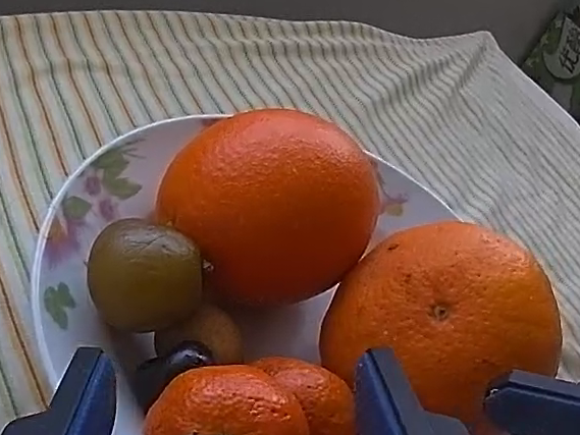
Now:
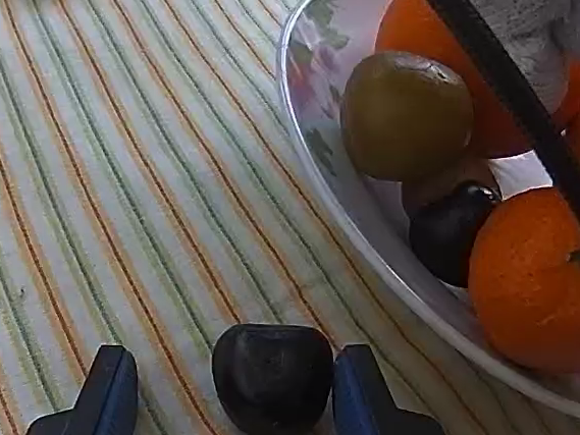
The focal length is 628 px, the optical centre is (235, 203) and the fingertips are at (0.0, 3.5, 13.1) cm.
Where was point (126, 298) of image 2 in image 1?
out of view
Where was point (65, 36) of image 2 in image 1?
out of view
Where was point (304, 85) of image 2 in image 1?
[68, 240]
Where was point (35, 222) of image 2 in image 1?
out of view
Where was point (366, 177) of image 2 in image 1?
[113, 327]
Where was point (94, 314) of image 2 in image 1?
out of view
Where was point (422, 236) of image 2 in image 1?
[142, 385]
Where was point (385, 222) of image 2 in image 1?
[122, 370]
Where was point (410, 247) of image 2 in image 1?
[135, 393]
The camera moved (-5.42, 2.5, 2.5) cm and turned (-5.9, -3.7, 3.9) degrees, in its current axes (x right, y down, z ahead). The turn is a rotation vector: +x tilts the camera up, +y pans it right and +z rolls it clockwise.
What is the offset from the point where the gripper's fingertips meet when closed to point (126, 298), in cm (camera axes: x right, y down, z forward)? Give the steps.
Match in image 1: out of view, so can't triangulate
Depth ≈ 13.8 cm
Right of the camera = (x - centre x) * depth / focal length = (126 - 235) * 13.8 / 628 = -2.4 cm
Down from the camera = (y - centre y) * depth / focal length = (298 - 203) * 13.8 / 628 = 2.1 cm
Offset = (right, down, depth) - fingertips = (-2.4, 2.1, 13.8) - (0.0, 3.5, 13.1) = (-2.4, -1.4, 0.7) cm
Between the fingers? maybe
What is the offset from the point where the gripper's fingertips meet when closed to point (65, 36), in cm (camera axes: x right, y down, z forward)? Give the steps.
Match in image 1: out of view, so can't triangulate
Depth ≈ 18.9 cm
Right of the camera ≈ -5.4 cm
Down from the camera ≈ -5.3 cm
Offset = (right, down, depth) - fingertips = (-5.4, -5.3, 18.9) - (0.0, 3.5, 13.1) = (-5.4, -8.8, 5.8) cm
Between the fingers? no
